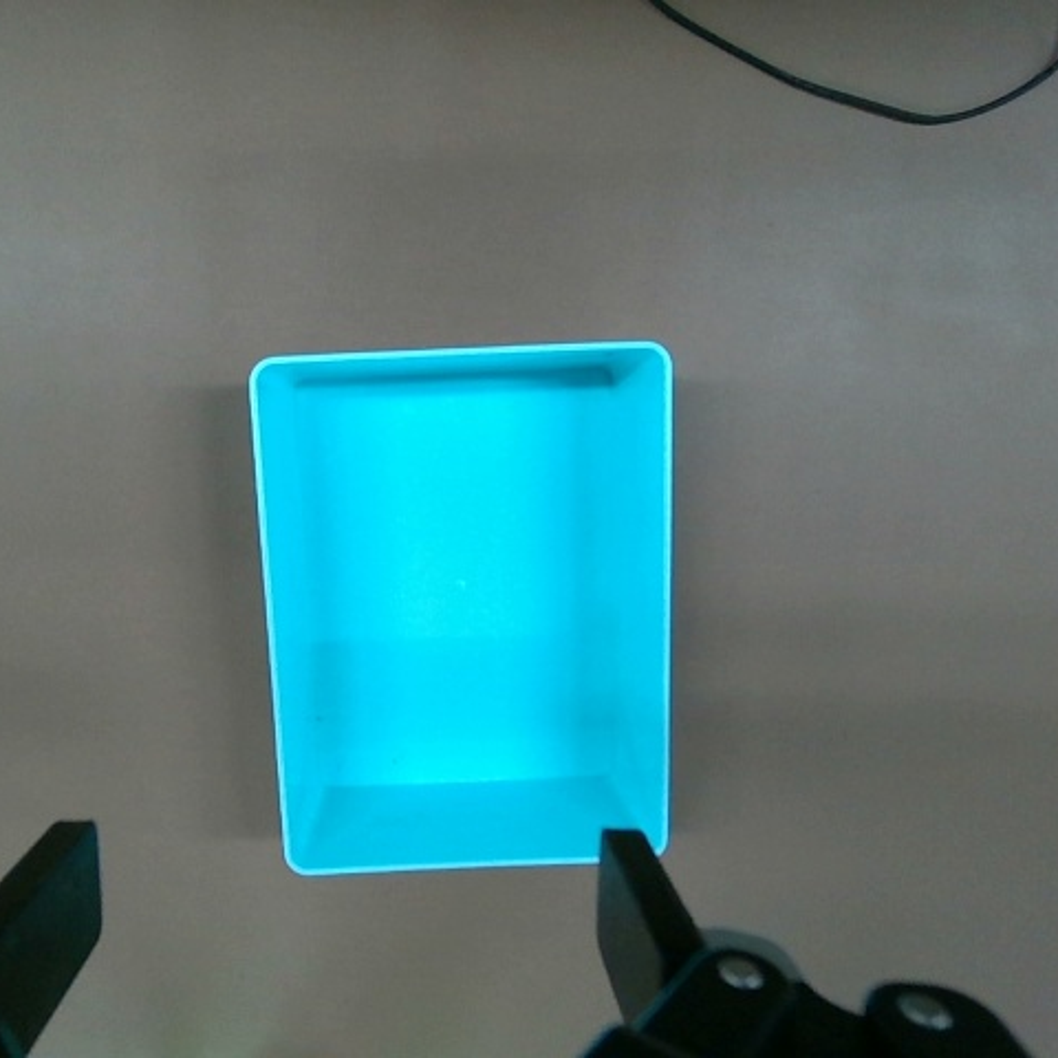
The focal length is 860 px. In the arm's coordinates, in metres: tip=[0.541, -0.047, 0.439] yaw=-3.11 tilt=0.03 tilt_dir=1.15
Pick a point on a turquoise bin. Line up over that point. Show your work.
Turquoise bin: at (468, 501)
Spot straight below the gripper: (398, 530)
Gap right in the image: about 0.050 m
Gap up in the image: about 0.019 m
Image right, in the arm's axes = (cos(yaw), sin(yaw)) = (cos(-3.11), sin(-3.11)) = (-1.000, -0.032)
Image up, in the arm's axes = (-sin(yaw), cos(yaw)) = (0.032, -1.000)
Move = gap right * image right + gap up * image up = 0.050 * (-1.000, -0.032) + 0.019 * (0.032, -1.000) = (-0.049, -0.021) m
New position = tip + move = (0.541, -0.047) + (-0.049, -0.021) = (0.492, -0.068) m
Distance to move = sqrt((-0.049)^2 + (-0.021)^2) = 0.053 m
Lined up already (within 0.02 m)? 0.053 >= 0.02, so no
